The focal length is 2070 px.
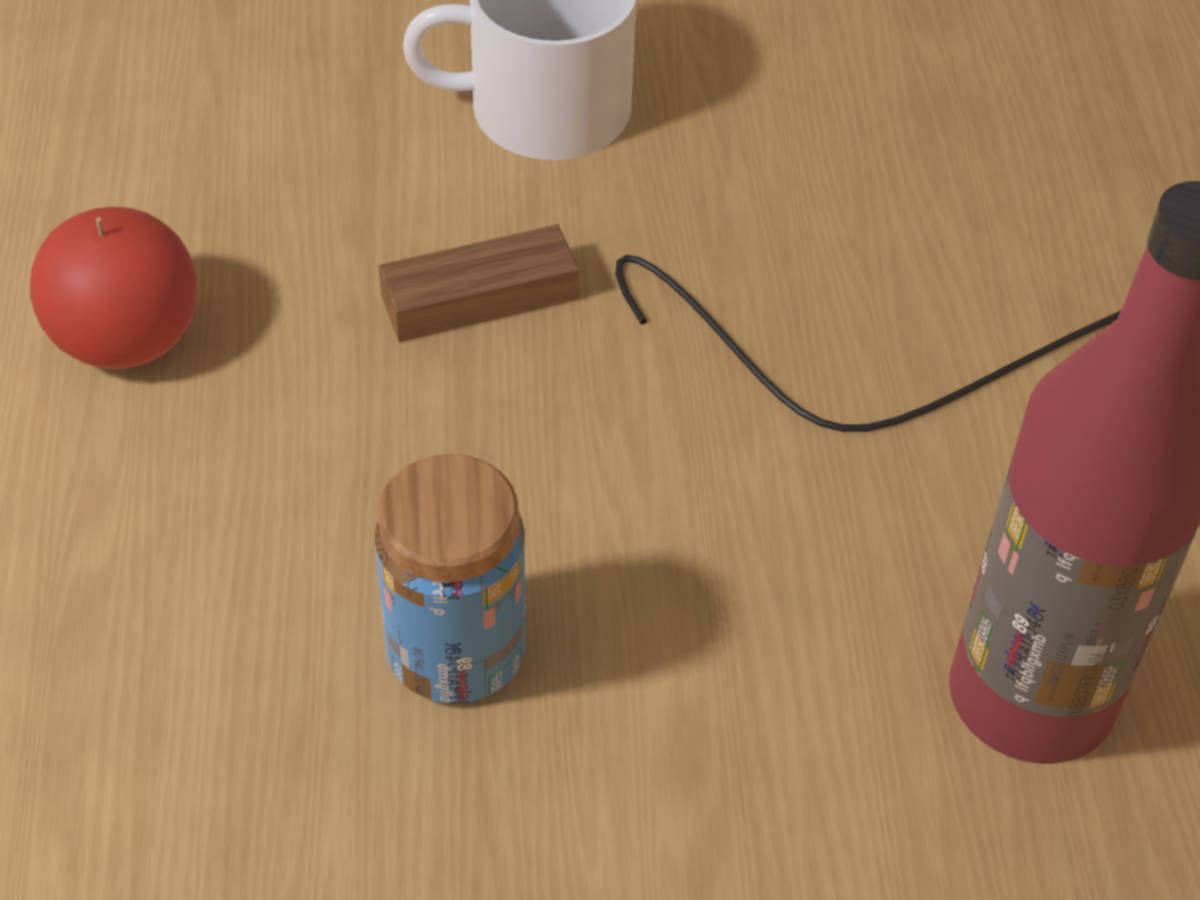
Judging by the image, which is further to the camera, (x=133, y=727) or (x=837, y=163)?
(x=837, y=163)

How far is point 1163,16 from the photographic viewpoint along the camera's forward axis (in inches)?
47.90

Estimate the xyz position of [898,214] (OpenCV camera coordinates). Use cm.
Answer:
(16.0, -12.6, 111.0)

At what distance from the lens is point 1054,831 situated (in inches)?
34.73

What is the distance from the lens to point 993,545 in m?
0.836

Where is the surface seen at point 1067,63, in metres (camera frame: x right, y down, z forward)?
(0.269, -0.222, 1.189)

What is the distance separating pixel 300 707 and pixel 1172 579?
14.79 inches

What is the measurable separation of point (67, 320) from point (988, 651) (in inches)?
17.91

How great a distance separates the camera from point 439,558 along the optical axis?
83.0cm

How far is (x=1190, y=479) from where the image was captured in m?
0.755

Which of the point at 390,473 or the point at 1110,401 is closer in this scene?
the point at 1110,401

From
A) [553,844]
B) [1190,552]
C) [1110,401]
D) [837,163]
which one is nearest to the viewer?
[1110,401]

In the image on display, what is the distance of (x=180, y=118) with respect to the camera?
1.143 m

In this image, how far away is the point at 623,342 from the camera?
1.048 m

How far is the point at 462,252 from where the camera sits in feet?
3.447

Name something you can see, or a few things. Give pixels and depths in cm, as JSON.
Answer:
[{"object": "mug", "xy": [540, 76], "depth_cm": 108.3}, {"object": "bottle", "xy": [1092, 517], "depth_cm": 76.6}]

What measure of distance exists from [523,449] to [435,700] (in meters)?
0.151

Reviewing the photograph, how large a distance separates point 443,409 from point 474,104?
213 millimetres
